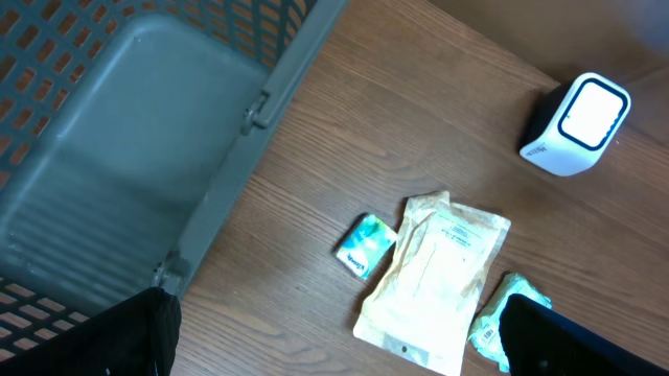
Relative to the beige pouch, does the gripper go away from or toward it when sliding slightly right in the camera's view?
toward

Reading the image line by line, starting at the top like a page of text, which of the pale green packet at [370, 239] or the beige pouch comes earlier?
the pale green packet

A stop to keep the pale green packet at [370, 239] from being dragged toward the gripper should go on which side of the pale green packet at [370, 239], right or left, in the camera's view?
left

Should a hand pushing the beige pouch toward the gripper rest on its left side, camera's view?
no

